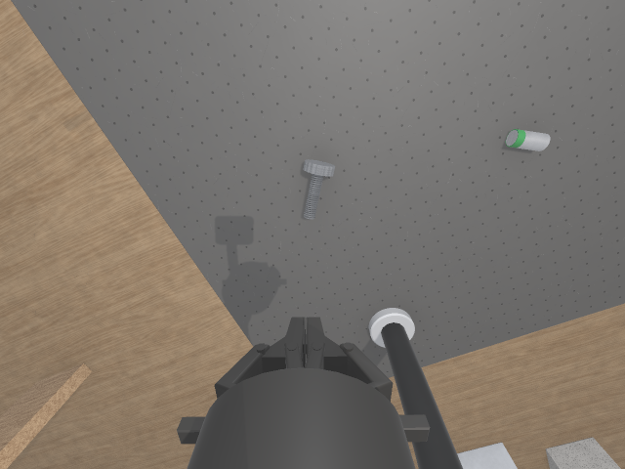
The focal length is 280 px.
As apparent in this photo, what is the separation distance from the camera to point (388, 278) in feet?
1.75

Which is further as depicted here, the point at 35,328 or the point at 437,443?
the point at 35,328

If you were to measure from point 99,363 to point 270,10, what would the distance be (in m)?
1.83

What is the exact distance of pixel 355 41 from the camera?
15.27 inches

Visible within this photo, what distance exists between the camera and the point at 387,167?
17.87 inches

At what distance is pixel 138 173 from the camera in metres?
0.46

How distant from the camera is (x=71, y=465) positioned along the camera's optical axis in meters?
1.81

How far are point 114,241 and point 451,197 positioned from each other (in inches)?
51.80

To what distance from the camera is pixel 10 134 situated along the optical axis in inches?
40.66

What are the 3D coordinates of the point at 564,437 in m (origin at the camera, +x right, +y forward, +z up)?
(1.539, 1.690, -1.236)

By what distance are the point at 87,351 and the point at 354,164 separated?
5.697 feet

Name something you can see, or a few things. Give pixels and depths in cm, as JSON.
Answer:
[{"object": "bolt", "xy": [315, 184], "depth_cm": 43.2}, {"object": "battery", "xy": [527, 140], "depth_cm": 41.3}]

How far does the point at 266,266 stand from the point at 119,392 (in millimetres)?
1648

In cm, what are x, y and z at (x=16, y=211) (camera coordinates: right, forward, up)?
(-122.8, 114.8, 9.5)

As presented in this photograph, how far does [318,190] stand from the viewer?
1.436 feet

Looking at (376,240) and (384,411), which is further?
(376,240)

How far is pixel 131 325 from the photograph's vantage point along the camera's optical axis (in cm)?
137.3

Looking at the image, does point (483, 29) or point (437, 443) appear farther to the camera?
point (483, 29)
